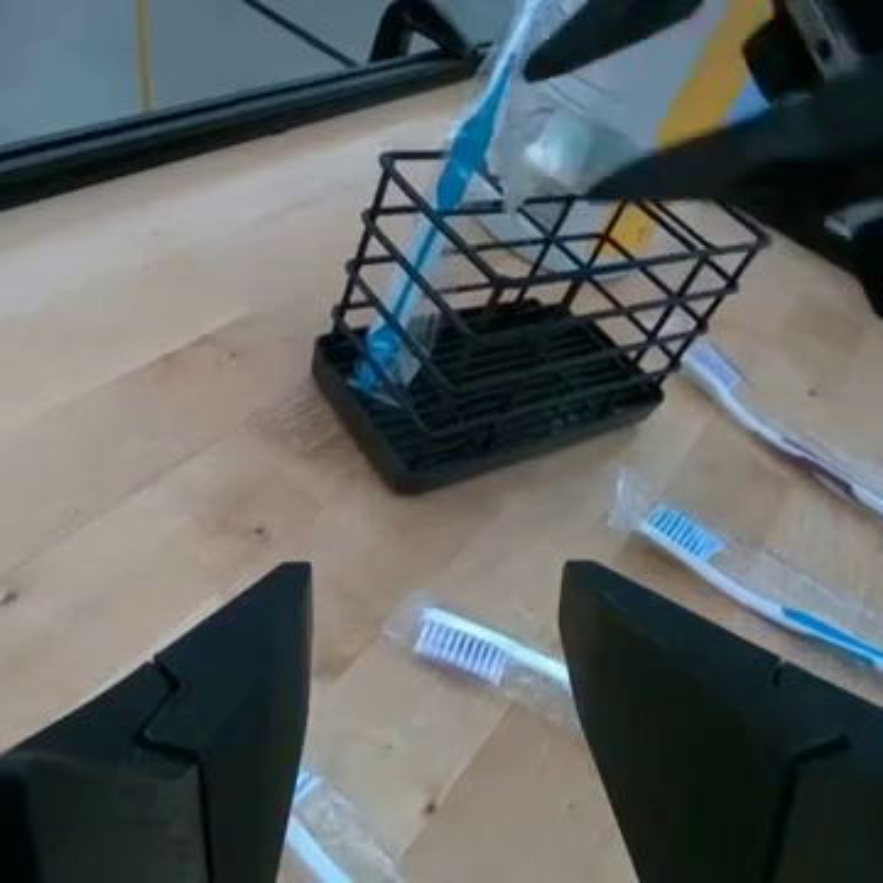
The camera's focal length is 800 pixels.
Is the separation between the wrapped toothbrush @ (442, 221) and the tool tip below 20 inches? yep
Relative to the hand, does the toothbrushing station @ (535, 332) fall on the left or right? That's right.
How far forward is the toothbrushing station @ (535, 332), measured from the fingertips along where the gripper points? Roughly 25.4 centimetres ahead of the tips.
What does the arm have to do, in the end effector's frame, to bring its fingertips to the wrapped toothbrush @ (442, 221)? The gripper should go 1.8 centimetres to the right, 3.5 centimetres up and 19.2 centimetres forward.
